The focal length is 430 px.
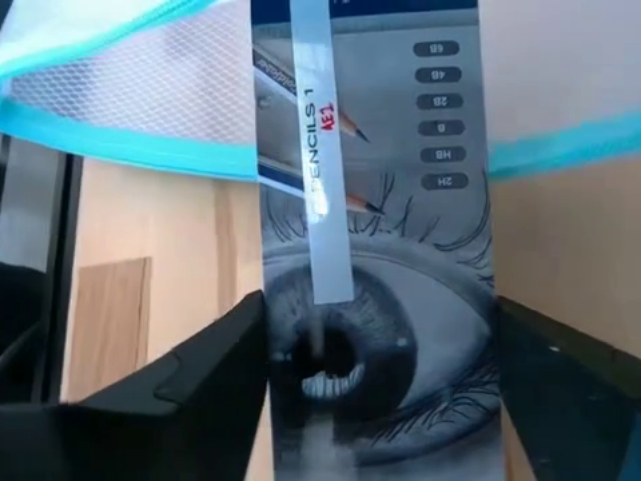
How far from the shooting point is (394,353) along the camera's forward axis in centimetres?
9.0

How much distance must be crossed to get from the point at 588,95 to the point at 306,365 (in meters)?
0.118

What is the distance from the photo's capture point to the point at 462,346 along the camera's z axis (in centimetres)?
9.0

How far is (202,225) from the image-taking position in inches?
7.44

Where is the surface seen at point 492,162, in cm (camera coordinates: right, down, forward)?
(5.6, -2.5, 13.8)

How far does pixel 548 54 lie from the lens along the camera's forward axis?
137 mm

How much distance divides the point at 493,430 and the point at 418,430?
0.052 ft

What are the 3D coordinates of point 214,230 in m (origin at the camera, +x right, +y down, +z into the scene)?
(-0.044, -0.004, 0.185)

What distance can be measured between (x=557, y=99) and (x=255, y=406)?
12.6cm

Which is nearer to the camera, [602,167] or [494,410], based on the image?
[494,410]

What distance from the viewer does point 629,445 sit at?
5.8cm

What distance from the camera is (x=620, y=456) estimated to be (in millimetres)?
60

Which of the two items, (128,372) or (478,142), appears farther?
(128,372)

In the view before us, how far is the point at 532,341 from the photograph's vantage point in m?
0.081

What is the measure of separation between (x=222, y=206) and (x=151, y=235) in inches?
1.59

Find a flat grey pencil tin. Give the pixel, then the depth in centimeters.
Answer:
[371,201], 9.1 centimeters

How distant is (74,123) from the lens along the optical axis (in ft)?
0.725

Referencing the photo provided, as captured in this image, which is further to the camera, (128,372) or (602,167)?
(128,372)
